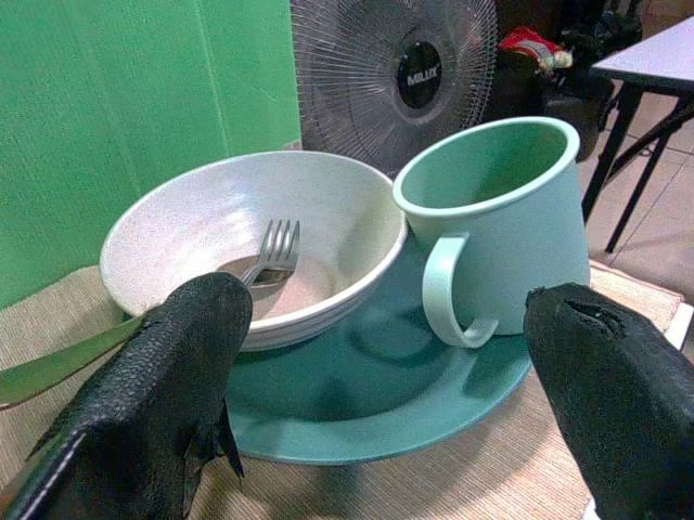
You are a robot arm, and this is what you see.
<question>In this picture, how far from the camera is the spot at 54,255, in m?</question>
<answer>0.288 m</answer>
<question>Taking depth into account, what's the distance between the spot at 477,405 and the spot at 486,275, in m?</question>
<answer>0.053 m</answer>
<question>how far behind the spot at 189,335, depth-wise, is the spot at 230,248, in m?</question>
<answer>0.204 m</answer>
<question>Say the depth of the spot at 486,275. Measure in m.</question>
<answer>0.186 m</answer>
<question>What's the camera depth reading for the spot at 106,247, in m?</question>
<answer>0.220 m</answer>
<question>Depth-wise, which is further back, the spot at 97,179 or the spot at 477,405?</question>
<answer>the spot at 97,179</answer>
<question>Report the point-to-point distance between the spot at 189,335 and the spot at 97,179. Measure in m.</question>
<answer>0.268 m</answer>
